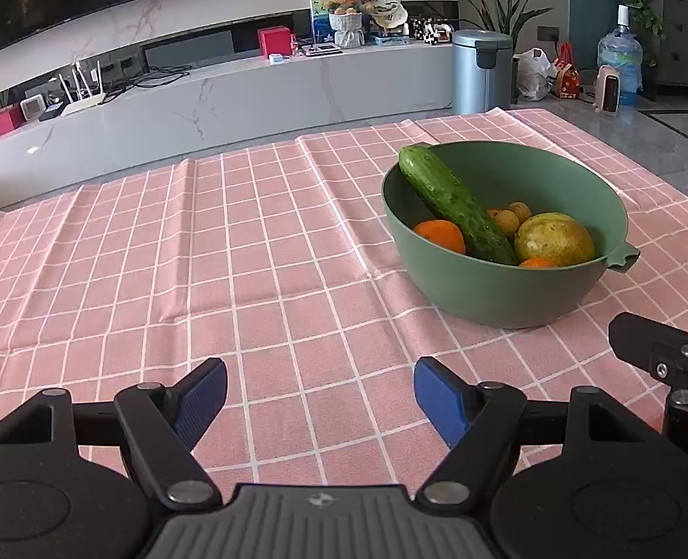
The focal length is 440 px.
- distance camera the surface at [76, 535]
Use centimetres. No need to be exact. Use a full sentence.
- From where the picture was taken, the surface at [76, 535] is about 5 centimetres away.
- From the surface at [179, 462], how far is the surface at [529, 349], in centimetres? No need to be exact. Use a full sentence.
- The segment joining the surface at [179, 462] and the surface at [529, 349] has a length of 28 centimetres.
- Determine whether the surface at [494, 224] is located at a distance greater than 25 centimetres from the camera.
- yes
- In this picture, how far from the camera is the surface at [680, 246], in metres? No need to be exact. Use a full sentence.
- From where the picture was taken, the surface at [680, 246] is about 0.37 metres away.
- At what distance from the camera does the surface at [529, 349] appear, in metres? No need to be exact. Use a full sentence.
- The depth of the surface at [529, 349] is 0.30 metres.
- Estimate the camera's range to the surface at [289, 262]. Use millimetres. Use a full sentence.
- In camera coordinates, the surface at [289, 262] has a depth of 392 millimetres.
